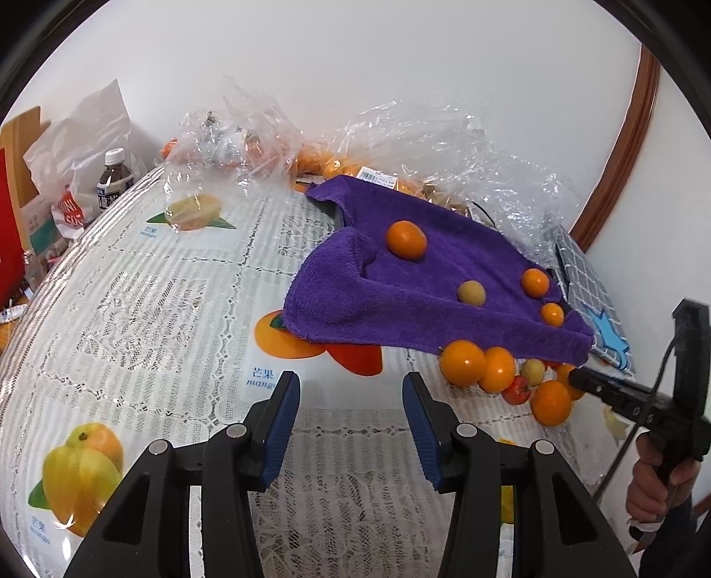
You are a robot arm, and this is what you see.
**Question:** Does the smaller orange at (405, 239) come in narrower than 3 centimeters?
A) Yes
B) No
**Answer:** B

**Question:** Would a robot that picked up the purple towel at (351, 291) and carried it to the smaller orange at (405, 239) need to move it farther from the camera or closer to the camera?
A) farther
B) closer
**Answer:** A

